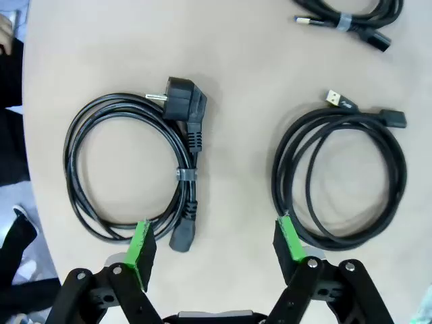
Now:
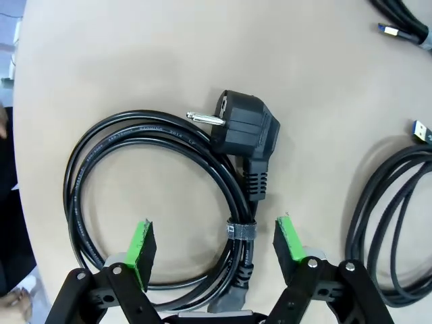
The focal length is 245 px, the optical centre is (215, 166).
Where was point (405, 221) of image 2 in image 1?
[327, 174]
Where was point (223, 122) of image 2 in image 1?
[167, 98]
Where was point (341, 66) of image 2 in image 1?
[260, 53]
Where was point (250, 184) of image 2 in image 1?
[189, 140]
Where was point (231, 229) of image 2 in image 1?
[178, 173]
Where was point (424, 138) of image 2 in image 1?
[337, 103]
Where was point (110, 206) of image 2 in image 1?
[97, 163]
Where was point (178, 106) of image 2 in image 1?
[142, 89]
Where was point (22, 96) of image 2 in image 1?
[29, 87]
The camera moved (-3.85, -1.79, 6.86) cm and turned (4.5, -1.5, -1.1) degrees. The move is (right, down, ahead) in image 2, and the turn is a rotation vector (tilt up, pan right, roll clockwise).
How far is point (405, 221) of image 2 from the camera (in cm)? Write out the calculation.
Match in image 1: (327, 174)
Lens distortion: too large to triangulate
Estimated depth ~ 15.5 cm
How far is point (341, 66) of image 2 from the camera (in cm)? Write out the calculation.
Match in image 1: (260, 53)
Lens distortion: too large to triangulate
Estimated depth ~ 14.4 cm
